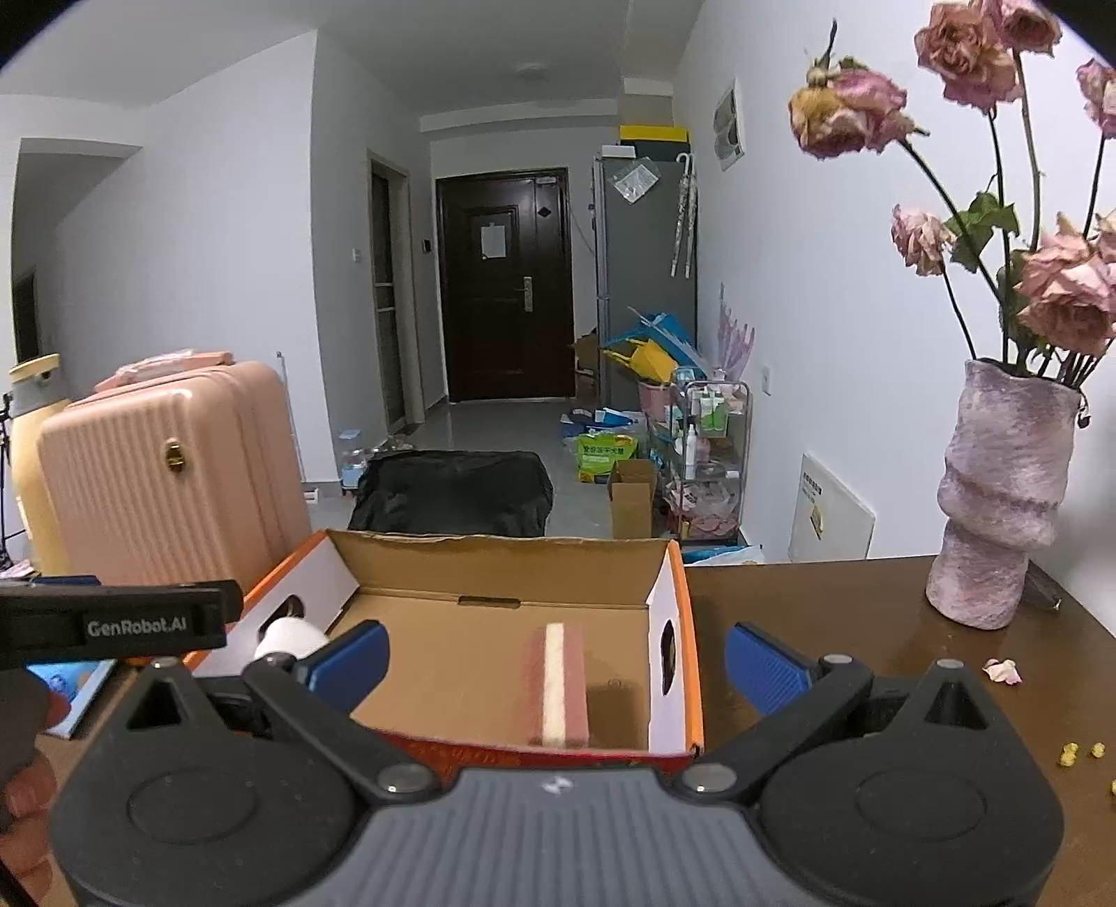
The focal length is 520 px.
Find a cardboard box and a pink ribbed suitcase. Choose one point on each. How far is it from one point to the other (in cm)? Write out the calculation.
Cardboard box: at (633, 480), depth ≈ 212.7 cm
Pink ribbed suitcase: at (172, 476), depth ≈ 35.6 cm
Difference across the image ≈ 64.3 cm
Depth difference = 212.7 - 35.6 = 177.1 cm
Distance = sqrt(difference across the image^2 + depth difference^2) = sqrt(64.3^2 + 177.1^2) = 188.4 cm
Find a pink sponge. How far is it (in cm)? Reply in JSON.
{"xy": [556, 709], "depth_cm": 25.7}
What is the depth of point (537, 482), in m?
1.184
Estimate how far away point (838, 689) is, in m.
0.074
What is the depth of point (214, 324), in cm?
233.4
